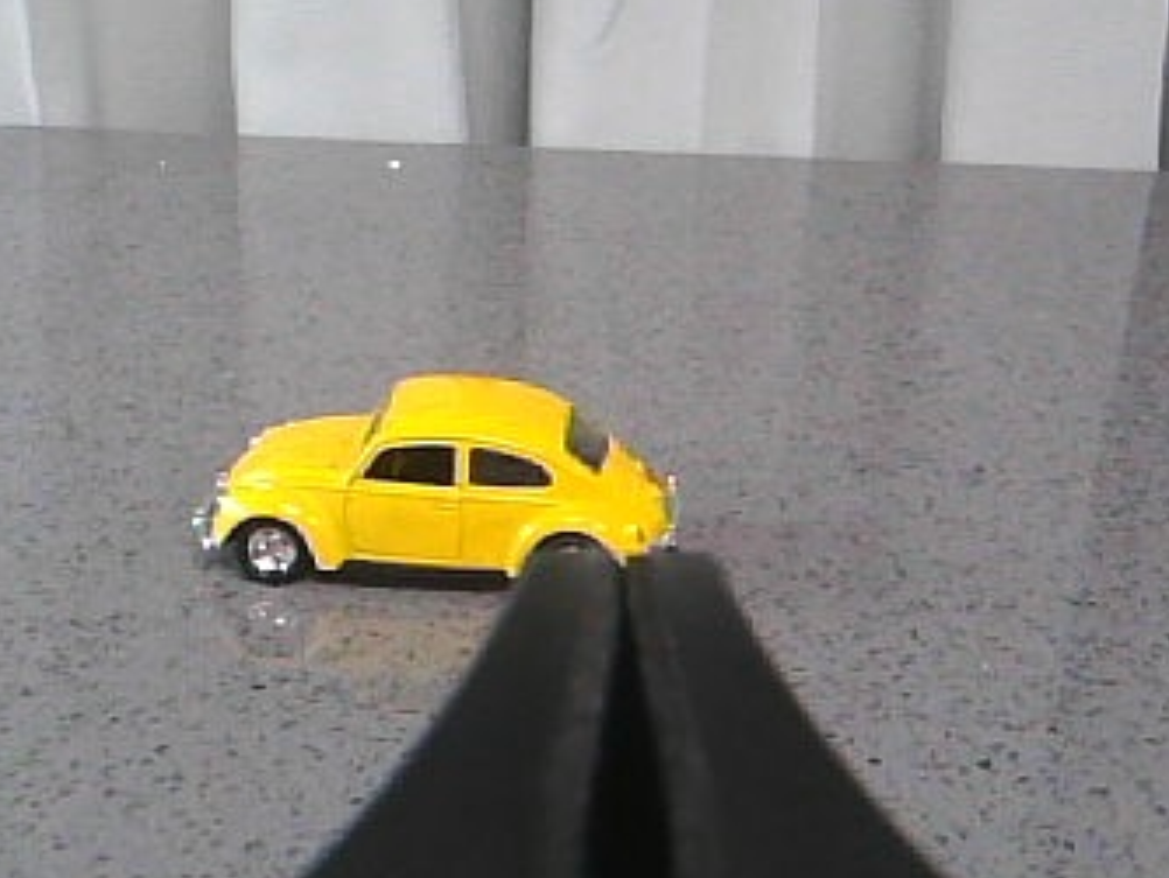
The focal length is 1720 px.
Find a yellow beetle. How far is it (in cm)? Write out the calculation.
Location: (477, 473)
Edges: (217, 483), (647, 470)
Size in the image = √((647 - 217)² + (483 - 470)²) = 430 px
Real size ≈ 10.0 cm
Distance from the camera = focal length · real size / size in the image = 1720 · 10.0 / 430 = 40.0 cm
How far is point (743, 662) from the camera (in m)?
0.097
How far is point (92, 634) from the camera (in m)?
0.371
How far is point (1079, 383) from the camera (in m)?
0.527
